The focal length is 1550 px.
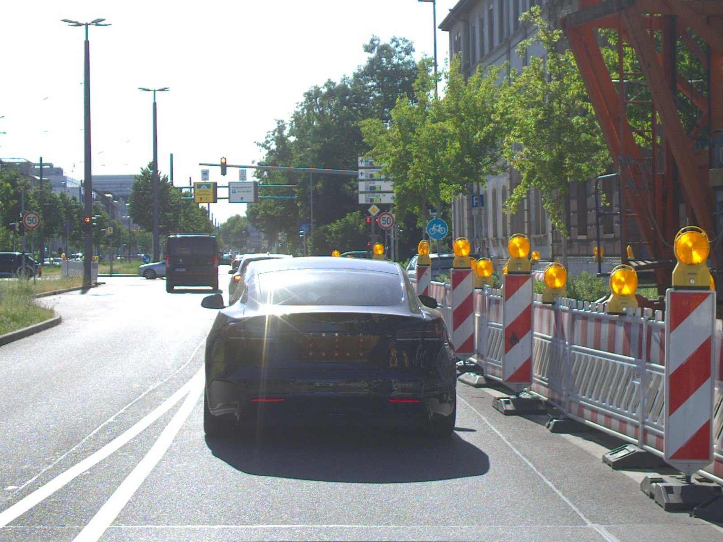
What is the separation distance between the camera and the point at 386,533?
27.6ft

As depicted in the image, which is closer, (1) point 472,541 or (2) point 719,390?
(1) point 472,541

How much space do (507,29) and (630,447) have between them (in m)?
52.3

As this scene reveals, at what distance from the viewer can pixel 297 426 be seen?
1122cm

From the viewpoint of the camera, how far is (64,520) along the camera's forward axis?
864 cm

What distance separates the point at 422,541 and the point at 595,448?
4.23 meters

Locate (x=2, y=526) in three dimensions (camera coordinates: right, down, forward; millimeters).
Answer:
(-1948, 1382, 8404)

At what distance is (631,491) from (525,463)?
4.56 ft

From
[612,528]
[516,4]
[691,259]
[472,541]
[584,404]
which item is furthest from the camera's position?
[516,4]

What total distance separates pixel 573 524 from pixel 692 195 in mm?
7668

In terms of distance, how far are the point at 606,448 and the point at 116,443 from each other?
381 centimetres

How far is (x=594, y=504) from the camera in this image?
31.3 feet

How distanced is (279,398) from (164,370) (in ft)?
26.9

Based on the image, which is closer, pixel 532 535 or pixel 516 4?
pixel 532 535

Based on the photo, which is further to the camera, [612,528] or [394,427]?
[394,427]

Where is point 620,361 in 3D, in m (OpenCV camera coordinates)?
(1.99, 0.69, 11.91)

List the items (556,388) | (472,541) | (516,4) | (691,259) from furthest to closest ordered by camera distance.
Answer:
(516,4)
(691,259)
(556,388)
(472,541)

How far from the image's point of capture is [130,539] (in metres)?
8.13

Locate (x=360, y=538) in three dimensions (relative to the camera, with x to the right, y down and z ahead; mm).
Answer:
(-6, 1424, 8291)

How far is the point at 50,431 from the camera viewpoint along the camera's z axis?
1255 centimetres

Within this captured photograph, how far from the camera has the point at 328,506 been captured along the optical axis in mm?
9303

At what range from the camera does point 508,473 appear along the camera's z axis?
10693 mm

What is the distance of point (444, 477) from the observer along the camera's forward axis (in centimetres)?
1046
